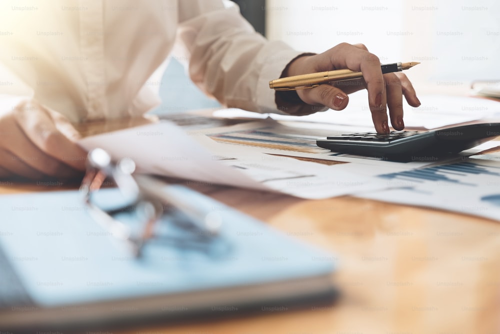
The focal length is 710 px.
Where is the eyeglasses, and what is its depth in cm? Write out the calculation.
Pixel: (145, 209)
Edge pixels: (84, 177), (226, 252)
Span in pixels = √((226 - 84)² + (252 - 177)²) = 161 px
Actual span ≈ 9.0 cm
Distance = focal length × actual span / span in pixels = 710 × 9.0 / 161 = 39.7 cm
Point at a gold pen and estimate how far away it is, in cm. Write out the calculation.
Pixel: (330, 76)
Edge pixels: (269, 85), (419, 63)
Span in pixels = √((419 - 269)² + (85 - 63)²) = 152 px
Actual span ≈ 14.0 cm
Distance = focal length × actual span / span in pixels = 710 × 14.0 / 152 = 65.4 cm
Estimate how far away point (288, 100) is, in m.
0.771
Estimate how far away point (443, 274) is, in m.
0.375
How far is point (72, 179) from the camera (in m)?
0.494
